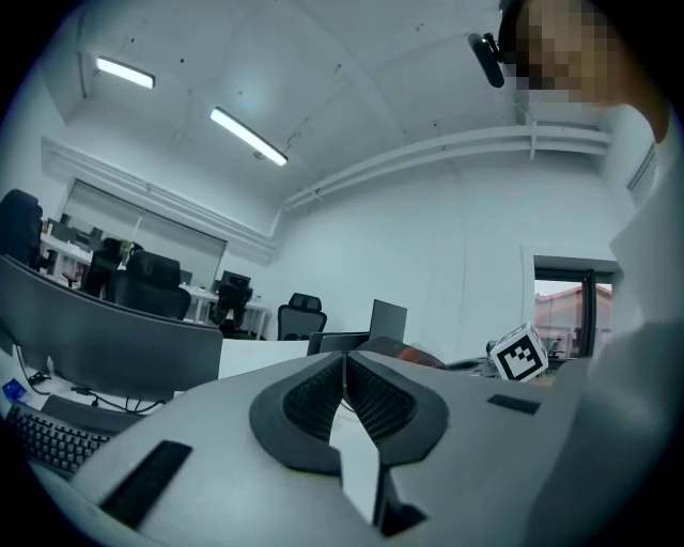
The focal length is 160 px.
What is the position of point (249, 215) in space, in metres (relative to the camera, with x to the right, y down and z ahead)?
(-1.922, -1.174, 2.975)

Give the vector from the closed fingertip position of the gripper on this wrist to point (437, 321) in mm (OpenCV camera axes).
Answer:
(826, 379, 1157)

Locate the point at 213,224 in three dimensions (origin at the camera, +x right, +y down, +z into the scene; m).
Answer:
(-2.446, -0.892, 2.518)

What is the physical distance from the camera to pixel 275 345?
1046 millimetres

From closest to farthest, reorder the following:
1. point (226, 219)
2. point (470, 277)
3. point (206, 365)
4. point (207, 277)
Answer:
point (206, 365), point (470, 277), point (226, 219), point (207, 277)

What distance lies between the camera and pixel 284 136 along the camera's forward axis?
2006mm

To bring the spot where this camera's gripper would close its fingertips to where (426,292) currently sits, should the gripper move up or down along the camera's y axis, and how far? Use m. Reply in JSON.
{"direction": "down", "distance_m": 0.137}

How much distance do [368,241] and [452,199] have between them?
1098 millimetres

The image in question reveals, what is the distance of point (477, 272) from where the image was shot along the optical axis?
1.16 metres

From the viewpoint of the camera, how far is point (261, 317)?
2.87 metres

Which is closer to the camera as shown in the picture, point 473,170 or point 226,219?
point 473,170

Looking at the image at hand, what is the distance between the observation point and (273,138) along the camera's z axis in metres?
2.05

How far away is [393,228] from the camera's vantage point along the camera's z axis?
6.006 feet

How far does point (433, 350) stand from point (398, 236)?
1.23m

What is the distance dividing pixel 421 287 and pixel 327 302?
4.026 ft

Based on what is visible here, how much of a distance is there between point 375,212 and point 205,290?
3.14 meters

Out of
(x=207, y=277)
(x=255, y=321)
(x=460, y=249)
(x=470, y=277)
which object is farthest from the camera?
(x=255, y=321)

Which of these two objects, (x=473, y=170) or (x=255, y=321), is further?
(x=255, y=321)

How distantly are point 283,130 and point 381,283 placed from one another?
2.64 m

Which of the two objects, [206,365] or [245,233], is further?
[245,233]

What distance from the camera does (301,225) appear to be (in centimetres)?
320.6

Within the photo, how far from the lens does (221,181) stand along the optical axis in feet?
8.01

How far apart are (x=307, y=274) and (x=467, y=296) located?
219.8 cm

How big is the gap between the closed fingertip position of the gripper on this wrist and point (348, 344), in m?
0.76

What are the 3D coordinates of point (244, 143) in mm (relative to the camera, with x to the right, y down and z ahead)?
(-1666, -2181, 2057)

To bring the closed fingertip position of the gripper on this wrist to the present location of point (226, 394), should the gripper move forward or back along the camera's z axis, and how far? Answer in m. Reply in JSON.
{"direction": "back", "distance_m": 0.054}

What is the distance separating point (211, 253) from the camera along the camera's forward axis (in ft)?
8.69
